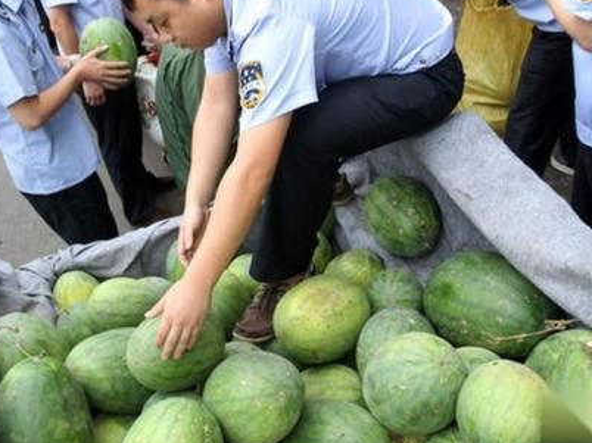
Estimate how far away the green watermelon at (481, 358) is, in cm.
213.7
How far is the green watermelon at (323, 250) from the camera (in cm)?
280.1
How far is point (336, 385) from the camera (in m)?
2.29
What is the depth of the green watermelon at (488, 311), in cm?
219.7
